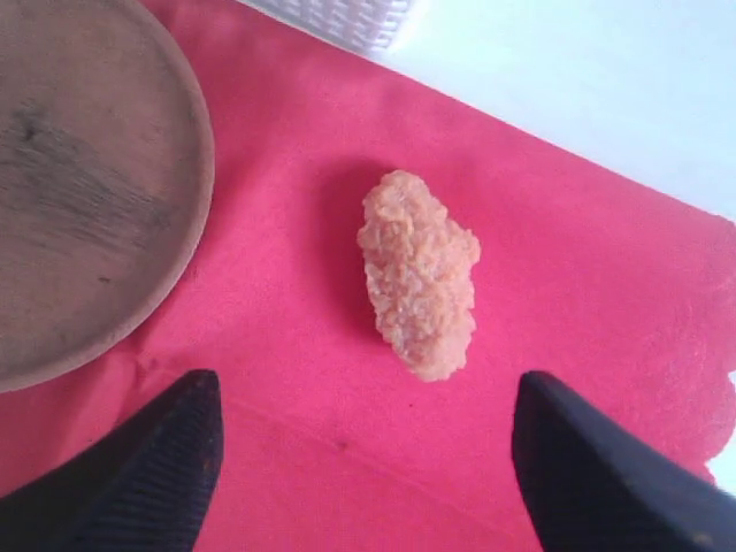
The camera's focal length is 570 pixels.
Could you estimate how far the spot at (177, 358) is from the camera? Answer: 0.198 m
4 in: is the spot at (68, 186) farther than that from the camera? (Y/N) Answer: Y
